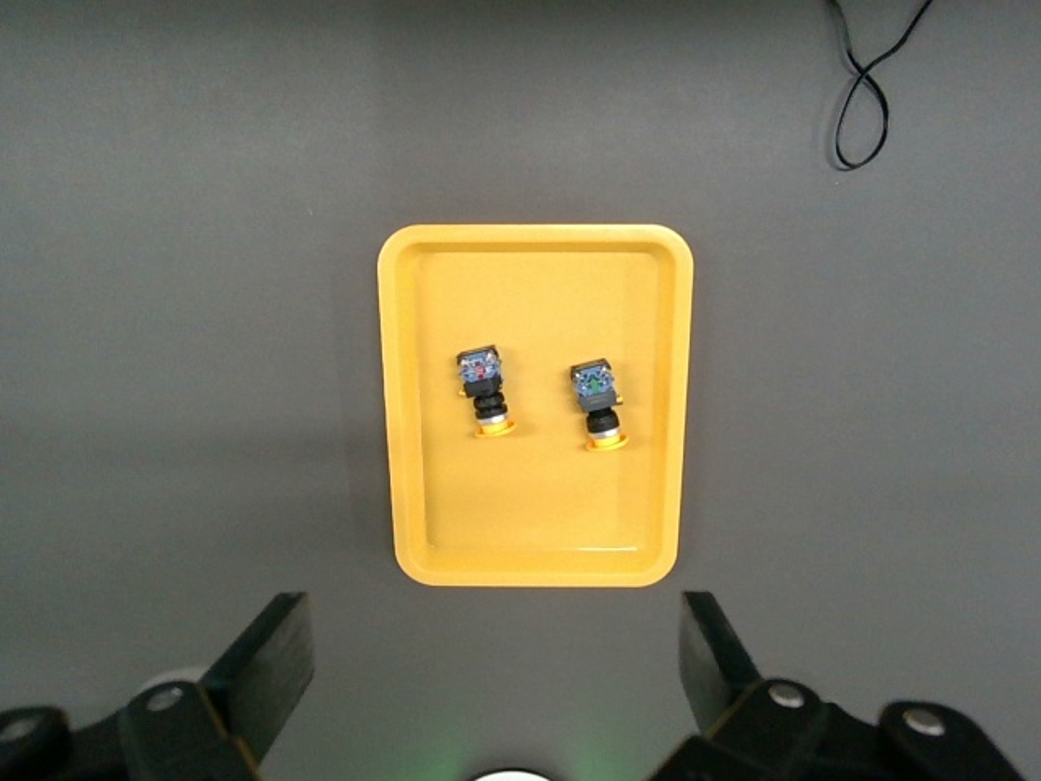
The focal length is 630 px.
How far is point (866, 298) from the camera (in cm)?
55.0
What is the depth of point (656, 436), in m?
0.577
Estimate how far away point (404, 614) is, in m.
0.640
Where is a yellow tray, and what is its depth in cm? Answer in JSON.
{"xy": [526, 508], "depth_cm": 60.7}
